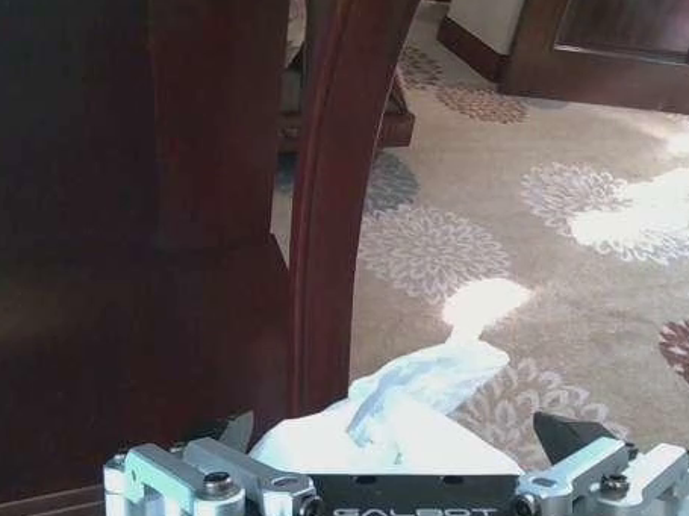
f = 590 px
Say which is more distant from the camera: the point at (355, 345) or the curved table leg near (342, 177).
the point at (355, 345)
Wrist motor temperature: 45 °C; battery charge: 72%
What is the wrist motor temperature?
45 °C
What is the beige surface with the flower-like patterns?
It is a carpet.
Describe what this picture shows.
A robot gripper is next to dark wooden furniture, with a crumpled white item in front of it and a patterned carpet lit by patches of sunlight.
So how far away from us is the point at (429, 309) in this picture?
approximately 1.047 meters
